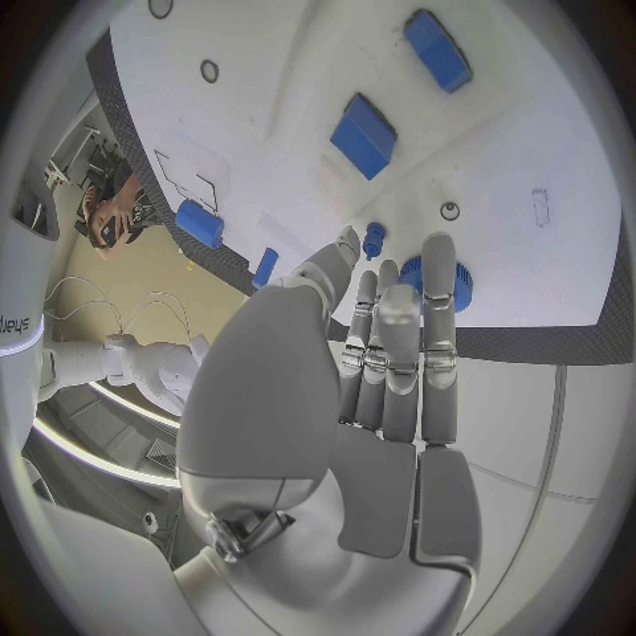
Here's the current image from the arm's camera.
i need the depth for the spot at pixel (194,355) Close to 11.2 inches.
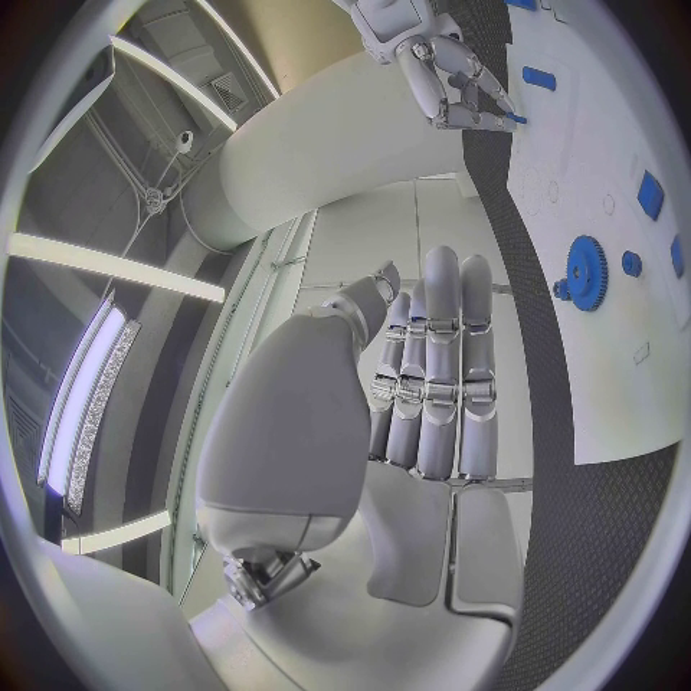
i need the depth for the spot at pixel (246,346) Close to 63.5 inches.
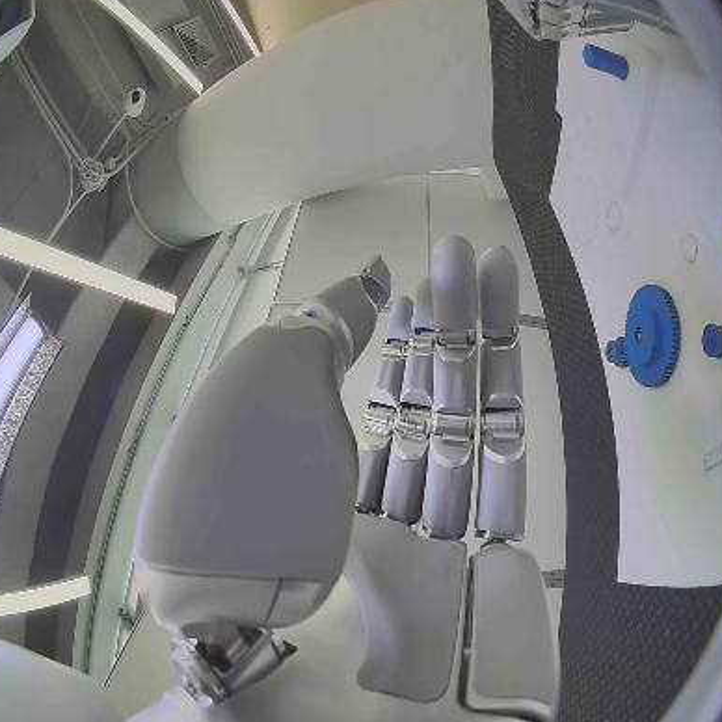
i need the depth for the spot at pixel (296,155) Close to 40.7 inches.
